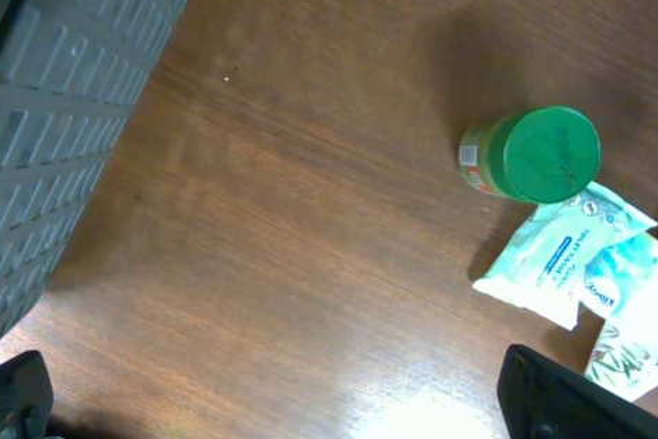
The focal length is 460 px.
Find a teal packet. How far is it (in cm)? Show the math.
Pixel: (572, 227)
Edge pixels: (521, 308), (614, 192)
Apparent size = √((614 − 521)² + (308 − 192)²) = 149 px
True size ≈ 11.6 cm
Depth = focal length × true size / apparent size = 460 × 11.6 / 149 = 35.8 cm
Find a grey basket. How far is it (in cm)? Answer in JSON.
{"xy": [6, 138], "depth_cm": 17.5}
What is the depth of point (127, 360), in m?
0.411
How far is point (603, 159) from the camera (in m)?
0.385
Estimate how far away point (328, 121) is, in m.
0.382
